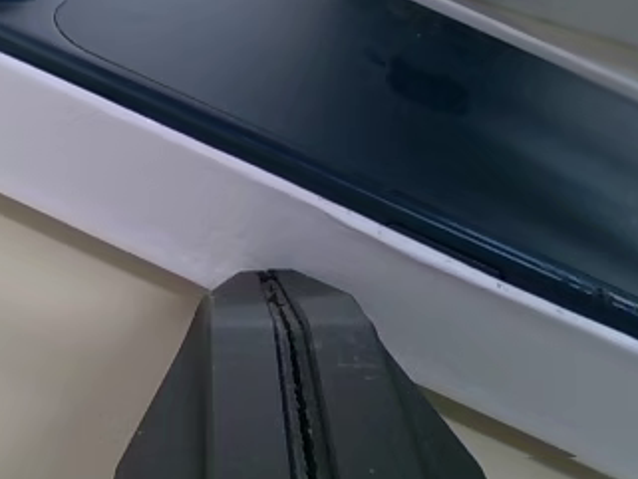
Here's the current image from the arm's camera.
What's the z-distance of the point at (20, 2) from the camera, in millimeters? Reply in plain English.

In this image, the depth of the point at (20, 2) is roughly 97 mm.

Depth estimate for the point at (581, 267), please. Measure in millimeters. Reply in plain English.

From the viewpoint of this photo, the point at (581, 267) is 103 mm away.

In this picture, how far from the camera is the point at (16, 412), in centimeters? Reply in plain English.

Measured from the camera, the point at (16, 412) is 8.7 cm away.

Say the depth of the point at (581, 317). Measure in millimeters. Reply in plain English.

The camera sees the point at (581, 317) at a depth of 95 mm.

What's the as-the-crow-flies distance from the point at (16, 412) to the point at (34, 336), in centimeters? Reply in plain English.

Measured point to point, the point at (16, 412) and the point at (34, 336) are 1.2 cm apart.

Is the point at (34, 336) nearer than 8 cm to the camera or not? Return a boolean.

false

